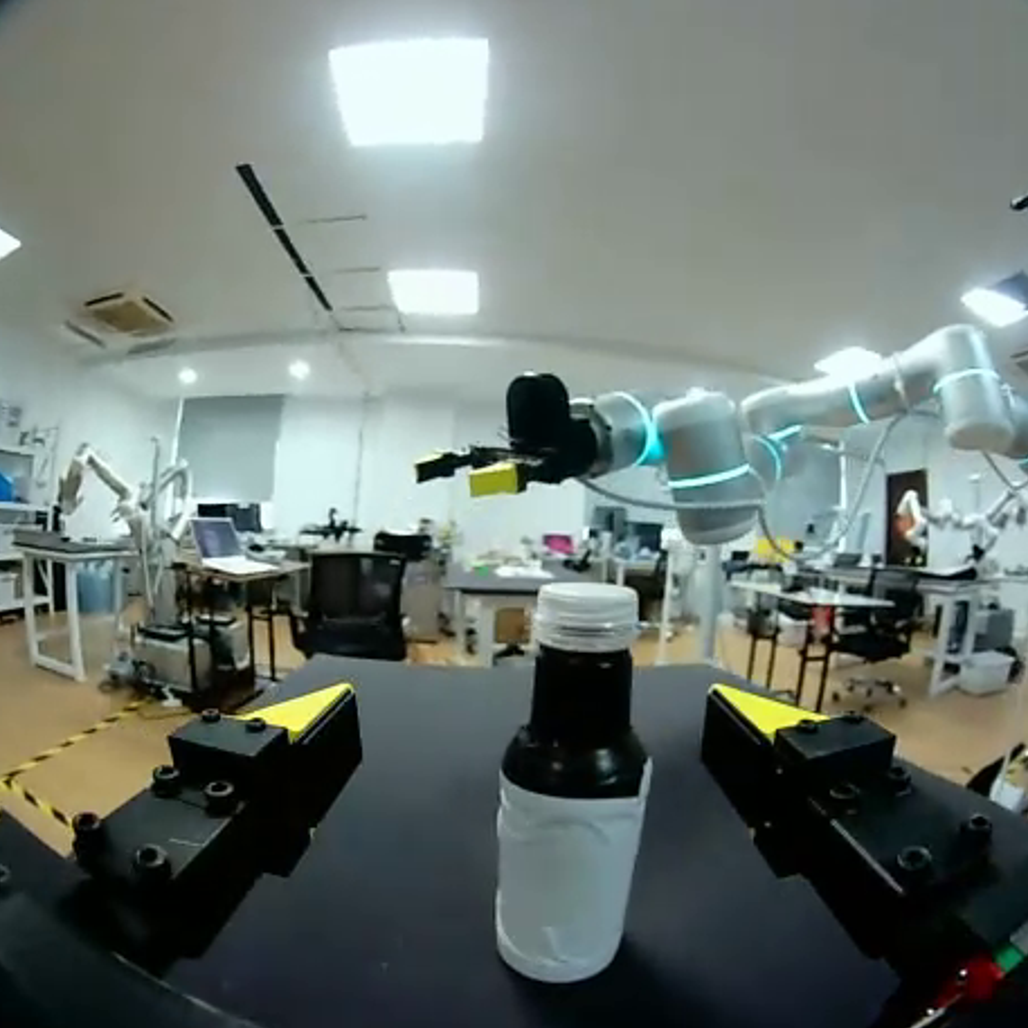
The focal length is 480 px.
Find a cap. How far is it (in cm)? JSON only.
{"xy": [583, 617], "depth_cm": 16.4}
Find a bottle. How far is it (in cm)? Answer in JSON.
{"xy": [574, 765], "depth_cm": 15.9}
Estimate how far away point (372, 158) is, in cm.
145.6
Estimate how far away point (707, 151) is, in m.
1.36
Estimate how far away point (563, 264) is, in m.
2.34
